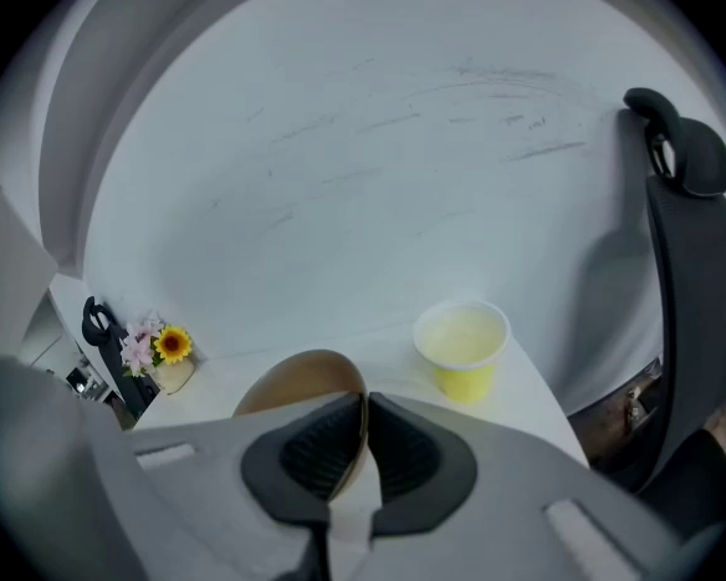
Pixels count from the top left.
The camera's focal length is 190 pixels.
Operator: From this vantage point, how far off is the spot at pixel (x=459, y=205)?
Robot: Maybe 198 mm.
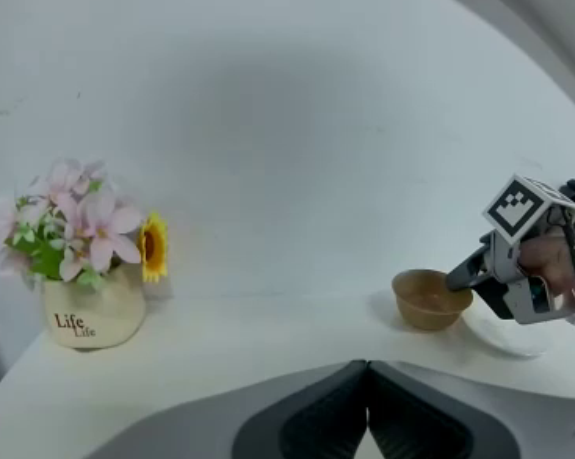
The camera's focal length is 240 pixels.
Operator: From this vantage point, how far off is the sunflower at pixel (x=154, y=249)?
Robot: Maybe 306 mm.
